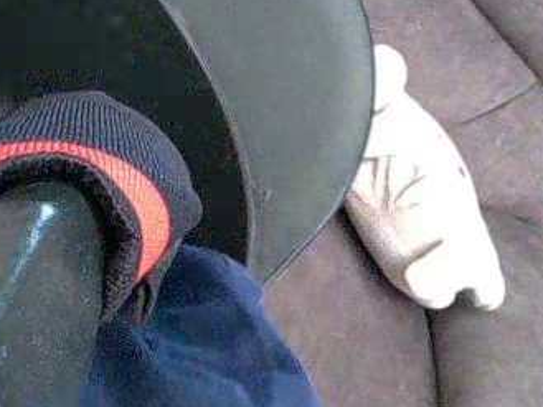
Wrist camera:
how far away is the spot at pixel <517, 317> from the camera in this shot
Maybe 939 mm.
Tell me the distance from the camera to the spot at pixel <330, 267>.
Approximately 827 mm.
Verify: the spot at pixel <420, 46> has smaller depth from the camera than the spot at pixel <390, 167>.
no
Quick one: depth of the spot at pixel <358, 345>?
It's 812 mm away.
Which object has the greater depth, the spot at pixel <47, 167> or the spot at pixel <321, 276>?
The spot at pixel <321, 276> is farther.
